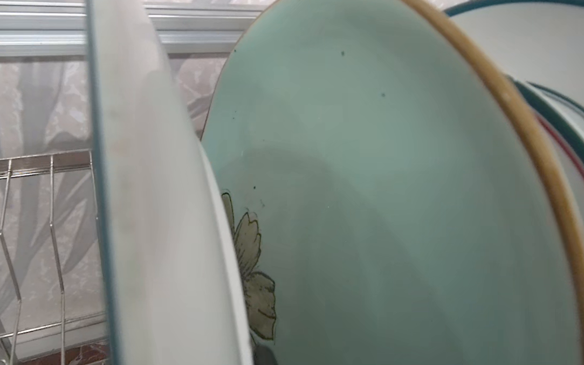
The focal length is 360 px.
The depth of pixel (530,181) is 77 millimeters.
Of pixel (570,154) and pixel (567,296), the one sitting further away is pixel (570,154).
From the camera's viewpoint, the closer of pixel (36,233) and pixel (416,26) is pixel (416,26).
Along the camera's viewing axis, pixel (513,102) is 78 millimeters out.
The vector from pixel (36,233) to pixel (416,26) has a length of 421 millimeters.
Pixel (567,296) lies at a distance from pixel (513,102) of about 33 millimeters.
